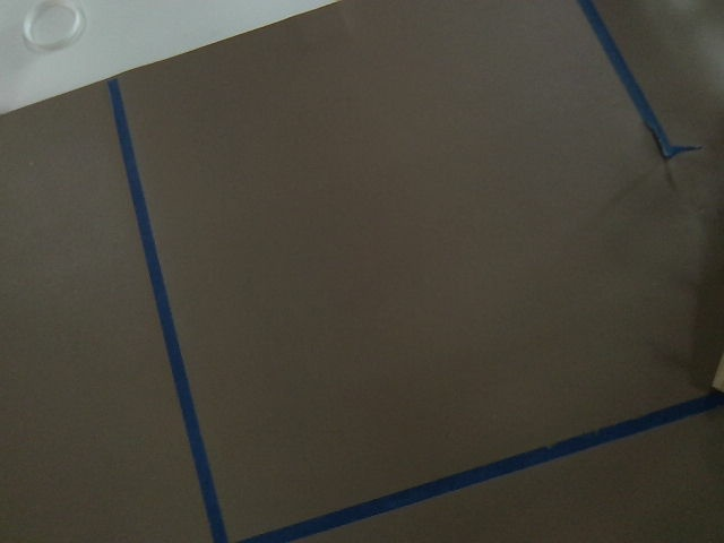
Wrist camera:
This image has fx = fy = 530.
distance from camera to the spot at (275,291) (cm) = 40.1
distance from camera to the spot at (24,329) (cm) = 41.3
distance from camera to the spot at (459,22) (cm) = 44.1
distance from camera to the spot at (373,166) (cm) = 41.7
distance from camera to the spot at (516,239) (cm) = 39.2
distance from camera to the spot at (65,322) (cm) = 41.1
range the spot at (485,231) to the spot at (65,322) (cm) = 33.3
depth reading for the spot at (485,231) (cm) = 39.6
